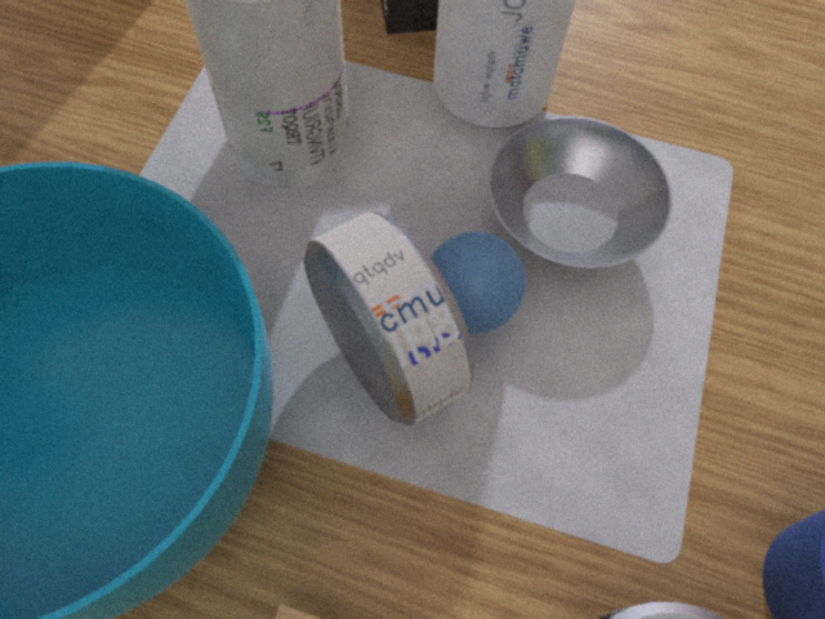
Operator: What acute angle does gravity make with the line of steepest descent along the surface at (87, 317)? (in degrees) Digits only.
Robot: 90
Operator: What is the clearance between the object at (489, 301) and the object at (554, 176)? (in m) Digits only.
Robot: 0.006
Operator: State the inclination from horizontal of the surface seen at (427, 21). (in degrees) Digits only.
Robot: 90
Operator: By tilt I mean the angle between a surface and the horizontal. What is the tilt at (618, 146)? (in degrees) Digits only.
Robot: 51
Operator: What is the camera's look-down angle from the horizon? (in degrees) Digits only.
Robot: 64
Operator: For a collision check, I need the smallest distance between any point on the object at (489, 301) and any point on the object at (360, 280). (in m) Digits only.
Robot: 0.008
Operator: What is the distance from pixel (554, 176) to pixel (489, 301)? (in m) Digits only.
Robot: 0.104
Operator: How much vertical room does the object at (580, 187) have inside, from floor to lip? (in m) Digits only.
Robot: 0.020
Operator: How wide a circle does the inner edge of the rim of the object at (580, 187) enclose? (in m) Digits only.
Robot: 0.087
